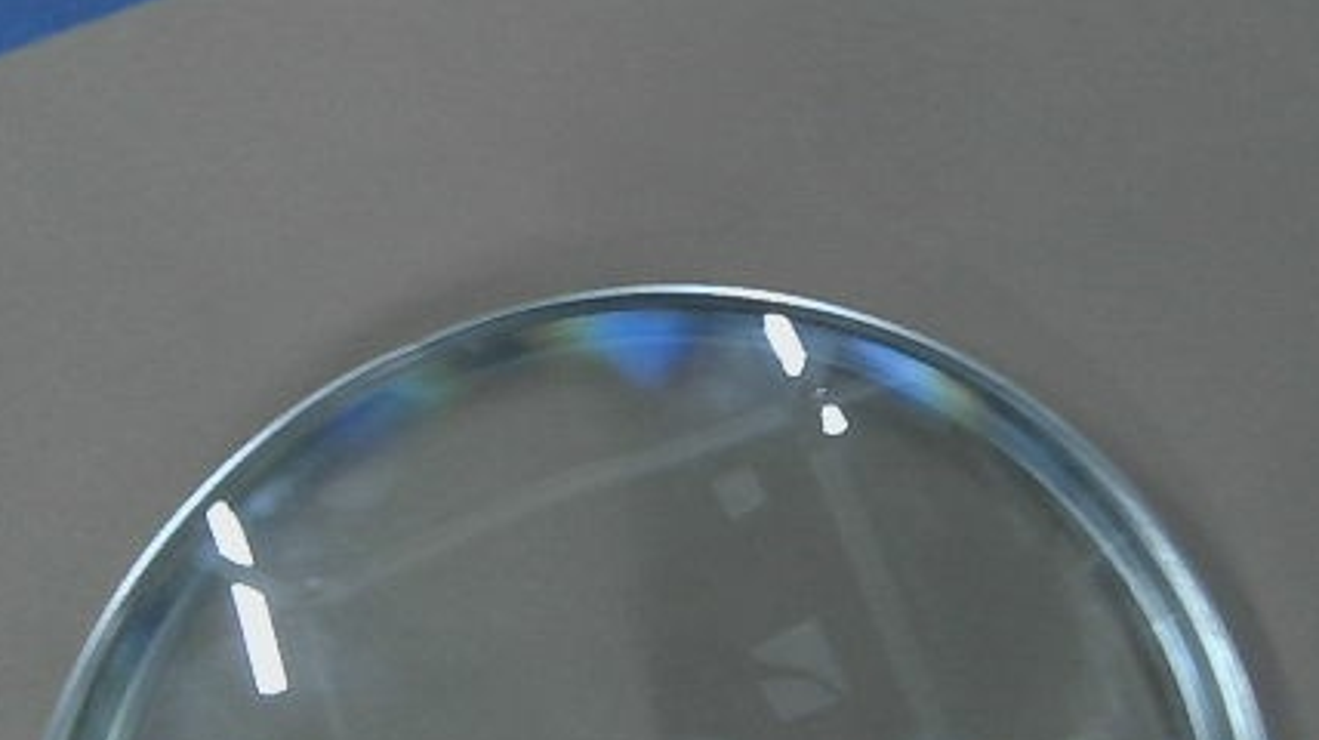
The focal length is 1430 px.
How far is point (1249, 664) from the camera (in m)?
0.214
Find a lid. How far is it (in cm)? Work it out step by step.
Pixel: (667, 679)
Edge pixels: (72, 682), (1243, 682)
Size in the image = 1243 - 72 = 1171 px
Real size ≈ 16.7 cm
Depth = focal length * real size / size in the image = 1430 * 16.7 / 1171 = 20.4 cm
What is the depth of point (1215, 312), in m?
0.214
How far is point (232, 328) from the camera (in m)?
0.202
